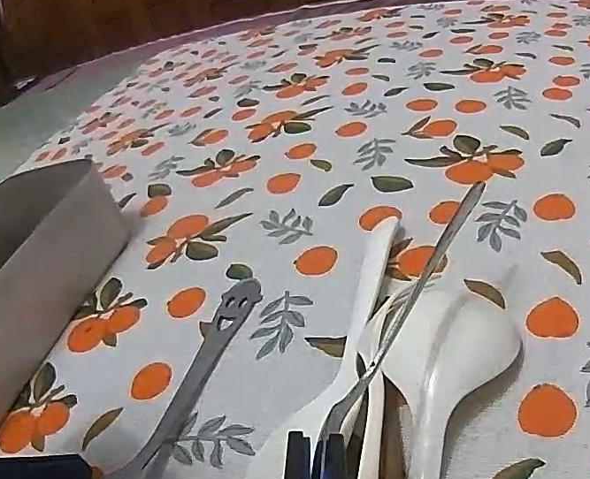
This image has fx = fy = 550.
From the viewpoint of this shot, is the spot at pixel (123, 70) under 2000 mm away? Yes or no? yes
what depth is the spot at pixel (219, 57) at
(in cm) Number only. 63.4
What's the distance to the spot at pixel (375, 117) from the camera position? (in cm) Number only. 37.1
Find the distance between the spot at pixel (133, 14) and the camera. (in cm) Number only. 154.3
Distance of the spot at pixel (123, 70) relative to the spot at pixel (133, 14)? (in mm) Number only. 925
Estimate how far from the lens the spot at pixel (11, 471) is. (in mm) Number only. 166
